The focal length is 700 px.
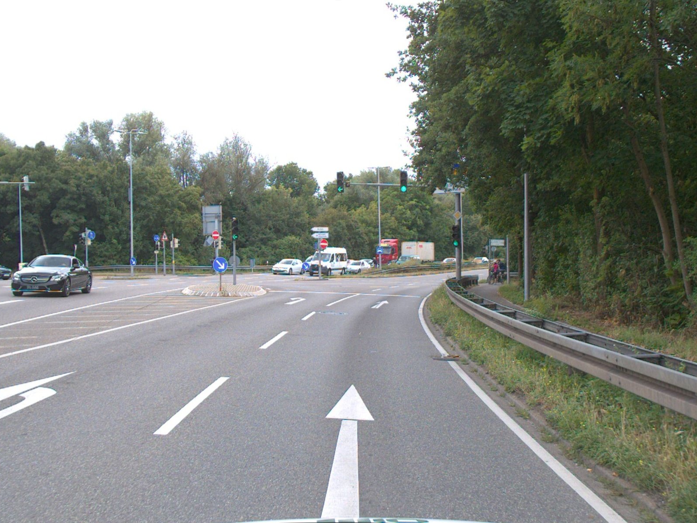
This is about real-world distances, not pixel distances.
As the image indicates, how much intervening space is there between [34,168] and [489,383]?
72.5 metres

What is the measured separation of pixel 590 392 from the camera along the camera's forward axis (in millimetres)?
6814

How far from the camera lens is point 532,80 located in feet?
45.0

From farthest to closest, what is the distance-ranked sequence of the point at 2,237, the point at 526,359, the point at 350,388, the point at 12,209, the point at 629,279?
1. the point at 2,237
2. the point at 12,209
3. the point at 629,279
4. the point at 526,359
5. the point at 350,388

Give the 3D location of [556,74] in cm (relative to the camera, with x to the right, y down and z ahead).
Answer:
(353, -302, 1199)

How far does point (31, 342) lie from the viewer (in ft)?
39.6

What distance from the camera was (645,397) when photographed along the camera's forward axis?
20.6ft

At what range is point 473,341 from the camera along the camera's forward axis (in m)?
12.5

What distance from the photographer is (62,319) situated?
1705 centimetres

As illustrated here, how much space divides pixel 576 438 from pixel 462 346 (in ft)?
22.7

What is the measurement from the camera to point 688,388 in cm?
535

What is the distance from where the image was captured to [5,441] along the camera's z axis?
556 cm

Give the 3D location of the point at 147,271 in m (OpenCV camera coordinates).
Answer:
(-21.05, 0.96, 73.33)

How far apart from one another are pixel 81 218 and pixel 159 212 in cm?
832

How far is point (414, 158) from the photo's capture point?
102 feet

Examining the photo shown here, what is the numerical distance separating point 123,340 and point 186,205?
222ft

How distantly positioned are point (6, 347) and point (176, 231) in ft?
221

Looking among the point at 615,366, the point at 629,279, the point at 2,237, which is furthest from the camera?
the point at 2,237

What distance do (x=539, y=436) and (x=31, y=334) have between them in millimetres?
10484

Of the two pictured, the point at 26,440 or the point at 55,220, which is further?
the point at 55,220

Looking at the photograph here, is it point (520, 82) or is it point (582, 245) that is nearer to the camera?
point (520, 82)

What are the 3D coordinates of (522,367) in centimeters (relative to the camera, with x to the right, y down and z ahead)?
(211, 122, 854)

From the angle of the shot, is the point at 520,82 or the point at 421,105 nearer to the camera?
the point at 520,82
